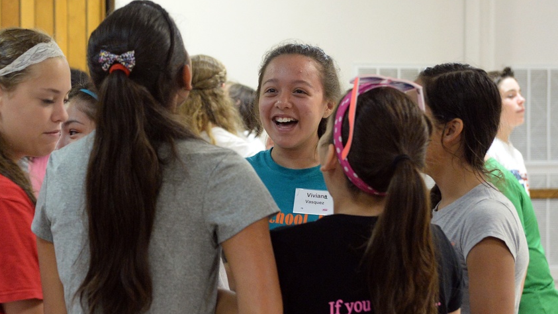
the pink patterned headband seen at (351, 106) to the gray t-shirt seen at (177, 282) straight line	1.4 feet.
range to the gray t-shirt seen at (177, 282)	6.1 feet.
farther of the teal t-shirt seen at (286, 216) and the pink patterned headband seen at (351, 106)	The teal t-shirt.
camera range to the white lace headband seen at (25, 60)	7.6 feet.
